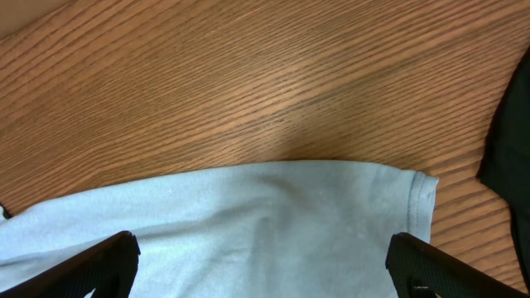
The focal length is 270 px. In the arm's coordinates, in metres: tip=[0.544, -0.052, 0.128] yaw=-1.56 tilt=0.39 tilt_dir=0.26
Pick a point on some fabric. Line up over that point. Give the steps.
Fabric: at (269, 228)
Going straight down, the gripper lands at: (279, 181)
Gap right in the picture ≈ -0.007 m
Gap up in the picture ≈ -0.040 m
Picture right, in the arm's axes = (cos(yaw), sin(yaw)) = (cos(-1.56), sin(-1.56)) = (0.011, -1.000)
Picture up, in the arm's axes = (-sin(yaw), cos(yaw)) = (1.000, 0.011)
Move = gap right × picture right + gap up × picture up = -0.007 × (0.011, -1.000) + (-0.040) × (1.000, 0.011) = (-0.040, 0.007) m
Target = tip + move = (0.544, -0.052) + (-0.040, 0.007) = (0.504, -0.045) m
Length of the move = √((-0.040)² + 0.007²) = 0.041 m
Lined up before the move (within 0.02 m)? 0.041 ≥ 0.02, so no
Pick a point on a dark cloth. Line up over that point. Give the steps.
Dark cloth: at (505, 166)
Going straight down, the gripper lands at: (279, 181)
Gap right in the picture ≈ 0.164 m
Gap up in the picture ≈ 0.017 m
Picture right, in the arm's axes = (cos(yaw), sin(yaw)) = (cos(-1.56), sin(-1.56)) = (0.011, -1.000)
Picture up, in the arm's axes = (-sin(yaw), cos(yaw)) = (1.000, 0.011)
Move = gap right × picture right + gap up × picture up = 0.164 × (0.011, -1.000) + 0.017 × (1.000, 0.011) = (0.019, -0.164) m
Target = tip + move = (0.544, -0.052) + (0.019, -0.164) = (0.563, -0.216) m
Length of the move = √(0.019² + (-0.164)²) = 0.165 m
Lined up before the move (within 0.02 m)? 0.165 ≥ 0.02, so no
